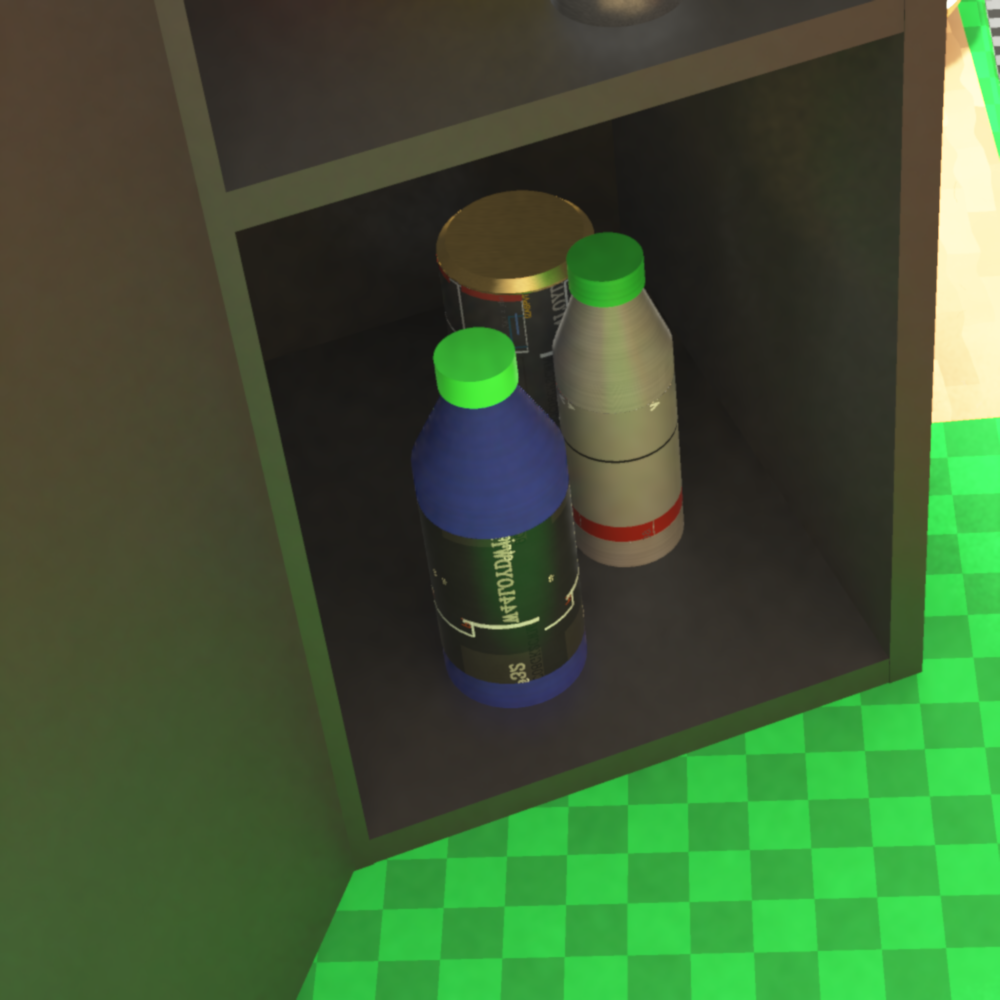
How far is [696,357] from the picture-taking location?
1121mm

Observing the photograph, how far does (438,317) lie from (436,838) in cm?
30.0

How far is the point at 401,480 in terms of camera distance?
1089 mm

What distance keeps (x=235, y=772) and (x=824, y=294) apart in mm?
291

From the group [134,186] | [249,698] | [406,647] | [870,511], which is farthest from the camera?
[406,647]

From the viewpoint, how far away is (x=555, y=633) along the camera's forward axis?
967 mm

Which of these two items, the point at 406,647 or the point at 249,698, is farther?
the point at 406,647

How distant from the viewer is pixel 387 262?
1.142 m

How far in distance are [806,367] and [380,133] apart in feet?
0.947

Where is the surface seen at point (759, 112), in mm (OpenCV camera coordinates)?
(99, -148, 932)

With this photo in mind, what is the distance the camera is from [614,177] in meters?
1.156

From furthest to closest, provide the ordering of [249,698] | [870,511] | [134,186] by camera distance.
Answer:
[870,511] > [249,698] > [134,186]

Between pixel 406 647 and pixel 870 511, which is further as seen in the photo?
pixel 406 647

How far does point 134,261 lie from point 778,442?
0.419 meters

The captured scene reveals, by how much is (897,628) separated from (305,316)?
33.2cm

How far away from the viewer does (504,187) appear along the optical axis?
1137mm

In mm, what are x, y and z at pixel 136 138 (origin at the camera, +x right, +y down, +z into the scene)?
(-101, -100, 677)

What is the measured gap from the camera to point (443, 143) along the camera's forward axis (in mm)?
742

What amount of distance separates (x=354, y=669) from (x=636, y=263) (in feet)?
0.684

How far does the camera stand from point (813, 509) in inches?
40.28

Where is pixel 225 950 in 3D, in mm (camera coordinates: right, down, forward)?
(-94, 155, 838)

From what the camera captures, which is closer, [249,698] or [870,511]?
[249,698]

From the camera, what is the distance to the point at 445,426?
2.969ft
